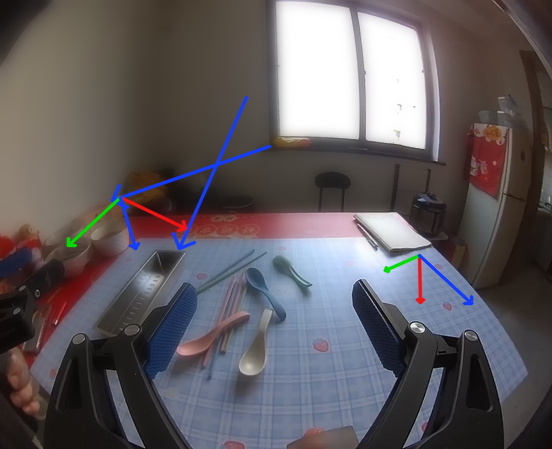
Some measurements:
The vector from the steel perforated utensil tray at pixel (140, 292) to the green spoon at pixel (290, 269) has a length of 13.8 in.
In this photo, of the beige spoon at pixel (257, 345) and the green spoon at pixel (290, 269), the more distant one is the green spoon.
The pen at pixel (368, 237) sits 23.6 in from the camera.
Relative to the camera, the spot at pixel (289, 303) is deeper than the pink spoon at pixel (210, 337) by 3.6 in.
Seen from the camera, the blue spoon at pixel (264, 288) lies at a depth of 16.1 in.
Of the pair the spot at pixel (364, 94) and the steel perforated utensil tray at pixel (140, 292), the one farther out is the spot at pixel (364, 94).
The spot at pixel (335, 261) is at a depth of 19.9 in.
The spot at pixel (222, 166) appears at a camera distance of 56.4 in.
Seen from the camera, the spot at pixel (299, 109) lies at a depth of 54.6 in.
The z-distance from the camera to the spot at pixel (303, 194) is 58.9 in.
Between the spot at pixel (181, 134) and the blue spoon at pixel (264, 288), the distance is 54.7 in.
